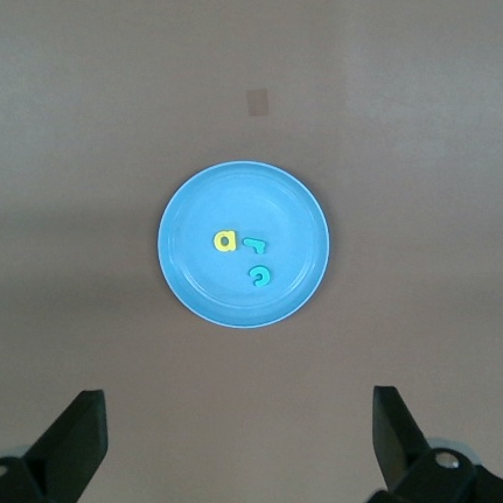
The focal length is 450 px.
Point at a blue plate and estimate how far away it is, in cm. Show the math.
Location: (242, 233)
Endpoints: (158, 244), (328, 244)
Apparent span = 328 - 158 = 170 px
Physical span ≈ 19.8 cm
Depth = focal length * physical span / apparent span = 450 * 19.8 / 170 = 52.4 cm
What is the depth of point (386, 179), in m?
0.542
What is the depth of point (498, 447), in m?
0.609
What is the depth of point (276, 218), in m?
0.540
